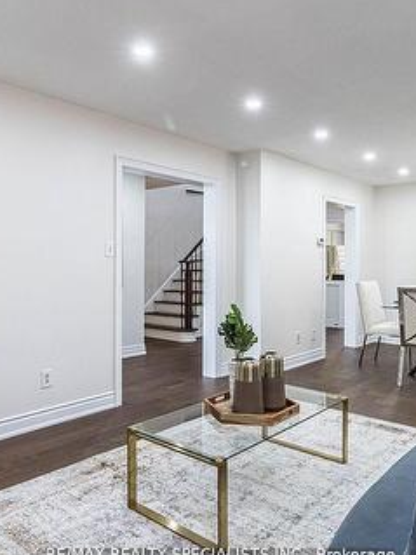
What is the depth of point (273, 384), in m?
2.421
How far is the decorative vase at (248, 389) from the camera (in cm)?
236.3
